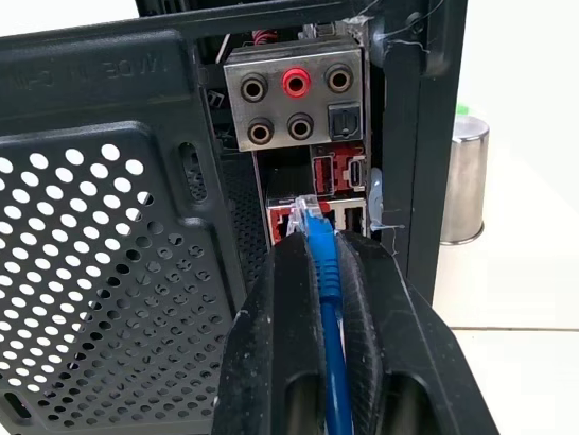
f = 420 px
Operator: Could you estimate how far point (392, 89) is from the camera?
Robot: I'd estimate 11.3 cm.
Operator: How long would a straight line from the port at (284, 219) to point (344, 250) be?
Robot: About 5.9 cm apart.
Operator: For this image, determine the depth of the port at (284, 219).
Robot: I'd say 14.2 cm.
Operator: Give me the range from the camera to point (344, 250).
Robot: 8.5 cm from the camera.
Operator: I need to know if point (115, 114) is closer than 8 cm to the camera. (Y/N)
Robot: N
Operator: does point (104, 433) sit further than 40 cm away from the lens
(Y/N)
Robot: N
